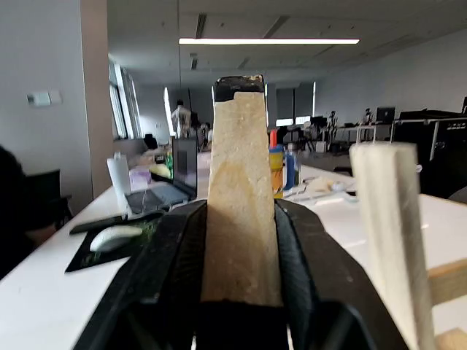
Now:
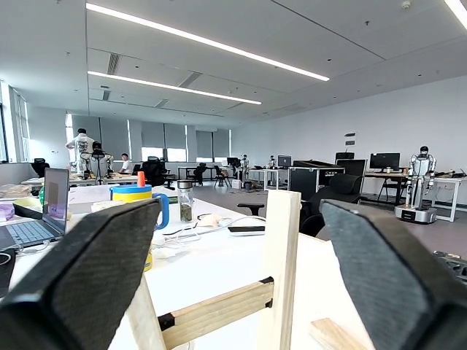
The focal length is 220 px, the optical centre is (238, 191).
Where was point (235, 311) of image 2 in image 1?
out of view
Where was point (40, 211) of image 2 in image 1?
[168, 176]
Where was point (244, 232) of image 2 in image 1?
hidden
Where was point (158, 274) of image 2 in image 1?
hidden
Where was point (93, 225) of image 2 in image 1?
on the gripper
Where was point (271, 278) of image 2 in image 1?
out of view
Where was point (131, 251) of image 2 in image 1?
on the gripper
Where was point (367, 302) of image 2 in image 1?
out of view
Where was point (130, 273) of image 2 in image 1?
on the gripper
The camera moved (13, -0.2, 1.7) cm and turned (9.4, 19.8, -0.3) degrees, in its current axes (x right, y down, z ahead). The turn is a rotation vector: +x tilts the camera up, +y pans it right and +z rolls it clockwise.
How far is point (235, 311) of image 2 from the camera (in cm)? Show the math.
Same point in image 1: out of view, so can't triangulate
Estimated depth ≈ 20.1 cm
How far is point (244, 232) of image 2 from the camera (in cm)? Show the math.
Same point in image 1: hidden, so can't triangulate
Estimated depth ≈ 77.4 cm
